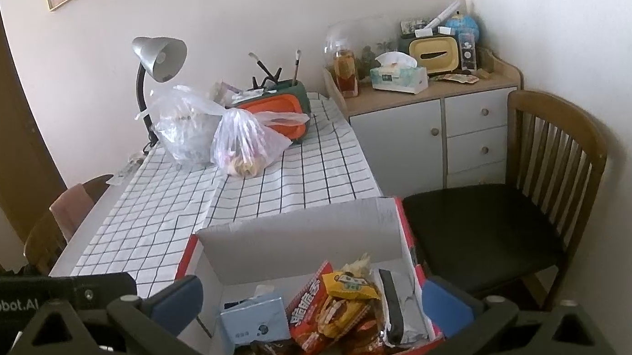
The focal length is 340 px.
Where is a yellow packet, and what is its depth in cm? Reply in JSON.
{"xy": [342, 285], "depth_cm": 34.2}
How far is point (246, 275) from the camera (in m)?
0.48
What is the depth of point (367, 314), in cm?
34.1
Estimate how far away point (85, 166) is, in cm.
122.9
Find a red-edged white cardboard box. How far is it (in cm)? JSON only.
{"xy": [279, 250], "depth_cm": 45.3}
